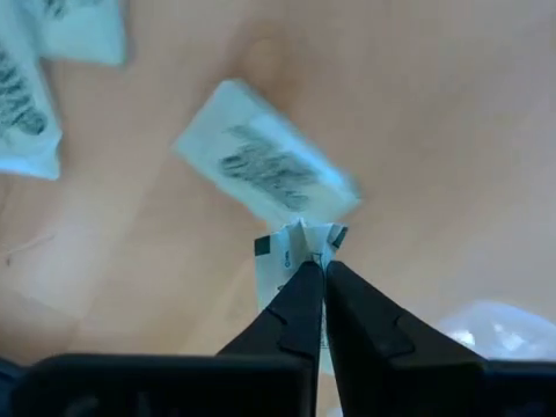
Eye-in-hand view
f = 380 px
Input: Now find how far the surface at (426, 280) is from the surface at (502, 67).
[A] 3.7 centimetres [B] 5.6 centimetres [C] 8.4 centimetres [D] 2.5 centimetres
Output: C
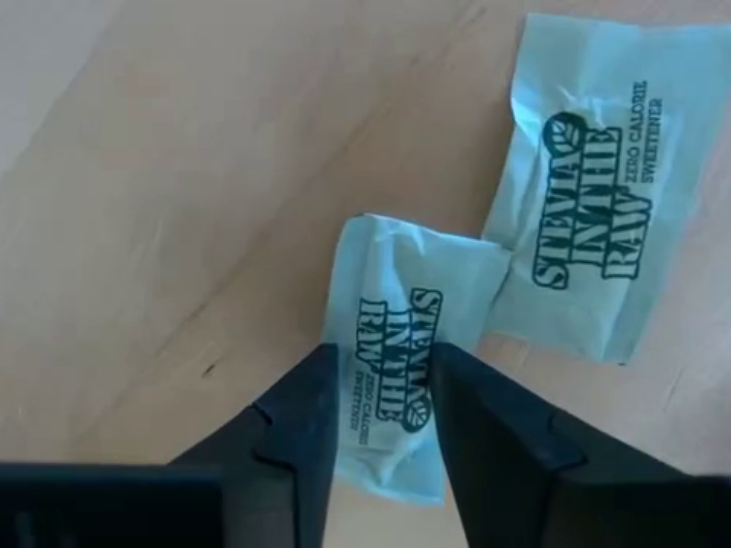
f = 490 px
Input: Now find how far the surface at (536, 72) is from the surface at (414, 43).
[A] 4.5 centimetres [B] 2.1 centimetres
Output: B
